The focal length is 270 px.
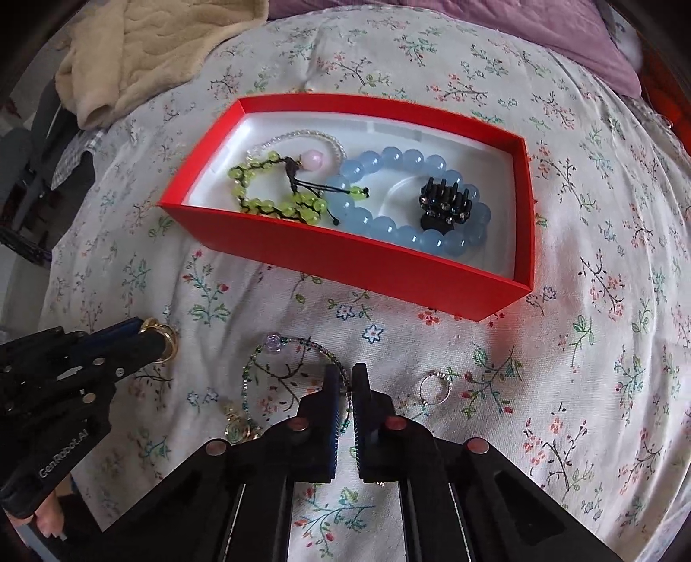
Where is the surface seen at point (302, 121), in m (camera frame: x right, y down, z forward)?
(-0.027, -0.111, 0.134)

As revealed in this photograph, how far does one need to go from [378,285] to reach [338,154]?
0.075 m

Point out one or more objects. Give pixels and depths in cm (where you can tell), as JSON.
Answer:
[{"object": "red box", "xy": [346, 268], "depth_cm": 12.1}, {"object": "clear strand", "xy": [302, 136]}, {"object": "thin bracelet", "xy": [277, 346]}, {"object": "black clip", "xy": [445, 203], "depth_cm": 10.1}, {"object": "silver ring", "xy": [434, 389]}]

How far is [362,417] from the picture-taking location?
83 mm

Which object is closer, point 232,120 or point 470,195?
point 470,195

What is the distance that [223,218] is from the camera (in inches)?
4.15

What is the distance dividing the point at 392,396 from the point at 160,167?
0.962ft

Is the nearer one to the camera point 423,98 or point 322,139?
point 322,139

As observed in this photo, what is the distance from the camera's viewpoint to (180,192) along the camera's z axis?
119 mm

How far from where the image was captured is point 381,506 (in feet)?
0.358

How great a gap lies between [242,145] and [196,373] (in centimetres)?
14.5

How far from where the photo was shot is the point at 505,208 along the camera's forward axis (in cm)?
10.6

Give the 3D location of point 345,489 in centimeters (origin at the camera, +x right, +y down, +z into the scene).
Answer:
(0.0, 9.6, 11.4)

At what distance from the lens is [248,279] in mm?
153

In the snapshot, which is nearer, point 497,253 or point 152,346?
point 497,253

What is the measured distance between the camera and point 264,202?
0.103 metres

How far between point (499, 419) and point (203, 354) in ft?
0.556

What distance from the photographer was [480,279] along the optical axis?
0.285 feet
